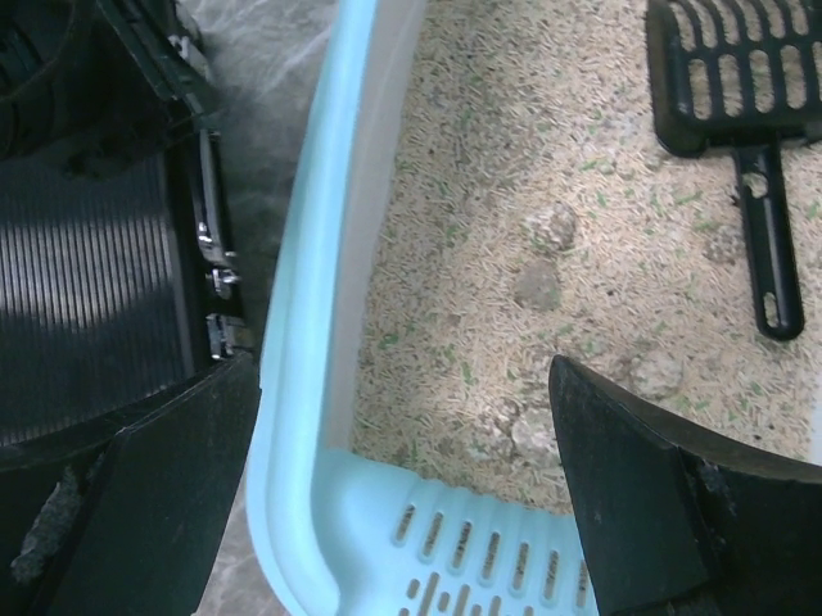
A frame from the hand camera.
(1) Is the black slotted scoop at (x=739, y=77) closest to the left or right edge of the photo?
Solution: Right.
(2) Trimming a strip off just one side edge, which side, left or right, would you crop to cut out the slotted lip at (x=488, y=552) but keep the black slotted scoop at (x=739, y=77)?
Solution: Left.
